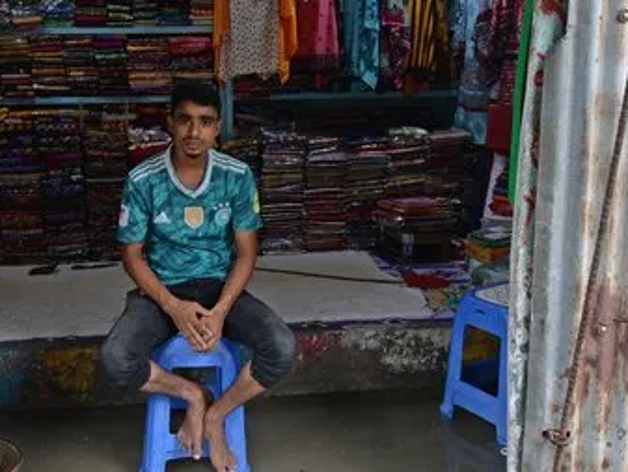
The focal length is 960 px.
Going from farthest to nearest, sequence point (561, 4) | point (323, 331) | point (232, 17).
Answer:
point (232, 17) → point (323, 331) → point (561, 4)

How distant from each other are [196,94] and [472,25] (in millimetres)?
2313

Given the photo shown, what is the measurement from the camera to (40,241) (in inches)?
216

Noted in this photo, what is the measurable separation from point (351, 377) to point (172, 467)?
107 centimetres

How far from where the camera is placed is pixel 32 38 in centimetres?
546

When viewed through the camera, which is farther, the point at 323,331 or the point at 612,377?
the point at 323,331

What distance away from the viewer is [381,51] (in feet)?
17.1

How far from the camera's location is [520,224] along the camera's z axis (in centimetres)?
251

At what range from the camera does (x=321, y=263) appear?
5260 mm

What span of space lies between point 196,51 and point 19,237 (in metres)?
1.52

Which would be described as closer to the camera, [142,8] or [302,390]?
[302,390]

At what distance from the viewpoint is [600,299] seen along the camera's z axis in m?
2.50

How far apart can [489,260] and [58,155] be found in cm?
261

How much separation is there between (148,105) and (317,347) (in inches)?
91.5

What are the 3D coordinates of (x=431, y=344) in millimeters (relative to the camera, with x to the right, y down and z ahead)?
(498, 464, 4178)

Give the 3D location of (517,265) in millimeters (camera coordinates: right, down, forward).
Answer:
(515, 77, 2522)

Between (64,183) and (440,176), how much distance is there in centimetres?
224

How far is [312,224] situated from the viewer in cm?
567

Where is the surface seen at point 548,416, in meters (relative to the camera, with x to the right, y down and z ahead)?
(0.60, 0.46, 2.53)

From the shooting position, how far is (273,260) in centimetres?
535

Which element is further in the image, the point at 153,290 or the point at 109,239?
the point at 109,239

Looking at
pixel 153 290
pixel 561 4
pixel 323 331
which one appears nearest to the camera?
pixel 561 4

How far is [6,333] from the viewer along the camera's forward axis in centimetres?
386
